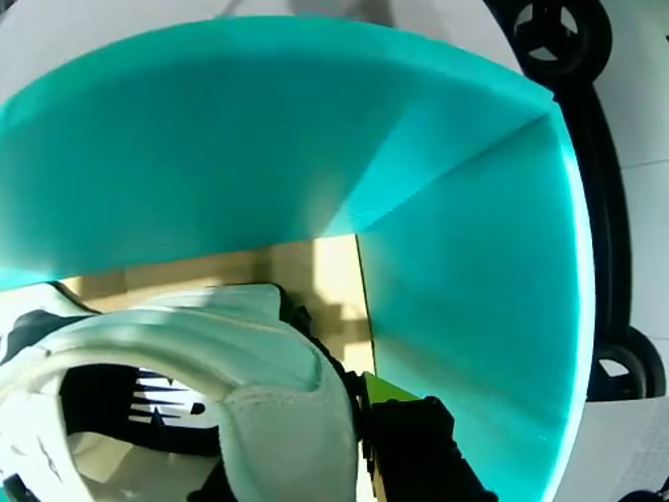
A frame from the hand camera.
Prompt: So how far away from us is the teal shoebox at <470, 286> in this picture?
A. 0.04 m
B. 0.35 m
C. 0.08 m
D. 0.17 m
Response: C

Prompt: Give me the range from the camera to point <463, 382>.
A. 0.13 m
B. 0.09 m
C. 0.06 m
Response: B

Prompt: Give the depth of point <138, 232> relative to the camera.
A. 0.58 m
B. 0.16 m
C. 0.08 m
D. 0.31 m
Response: C

